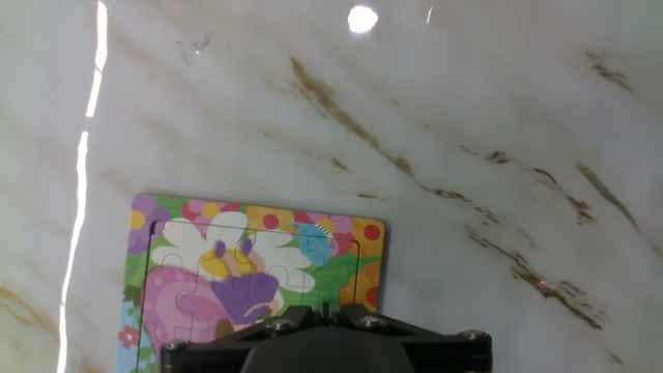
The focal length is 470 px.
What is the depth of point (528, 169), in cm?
26.4
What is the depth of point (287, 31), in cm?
27.4
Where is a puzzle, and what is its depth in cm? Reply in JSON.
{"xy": [231, 260], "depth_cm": 27.0}
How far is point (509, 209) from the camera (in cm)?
26.5
